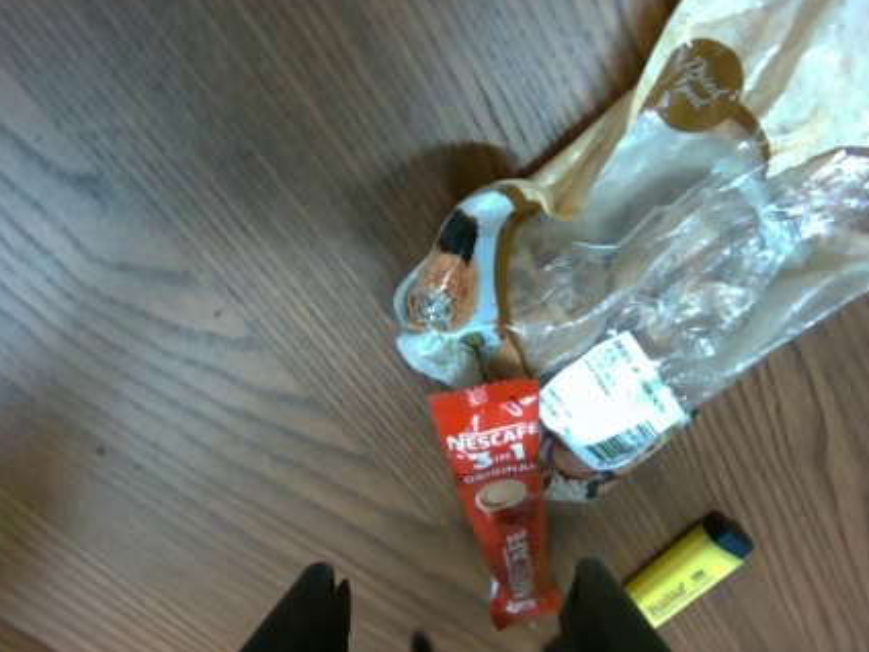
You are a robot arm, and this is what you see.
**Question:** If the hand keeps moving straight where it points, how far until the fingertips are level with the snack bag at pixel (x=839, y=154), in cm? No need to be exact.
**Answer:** 12 cm.

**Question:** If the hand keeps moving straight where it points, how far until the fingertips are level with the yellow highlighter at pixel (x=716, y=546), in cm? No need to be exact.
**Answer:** 15 cm.

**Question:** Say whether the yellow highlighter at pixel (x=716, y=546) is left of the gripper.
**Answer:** No.

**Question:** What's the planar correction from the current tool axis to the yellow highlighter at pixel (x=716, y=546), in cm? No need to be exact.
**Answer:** Right 12 cm, down 12 cm.

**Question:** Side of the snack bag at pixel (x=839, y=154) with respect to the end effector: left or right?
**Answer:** Right.

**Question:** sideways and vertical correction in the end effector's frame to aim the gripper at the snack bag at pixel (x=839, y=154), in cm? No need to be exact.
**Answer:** Right 11 cm, up 4 cm.

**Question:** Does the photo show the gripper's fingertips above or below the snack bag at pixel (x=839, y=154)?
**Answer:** Below.

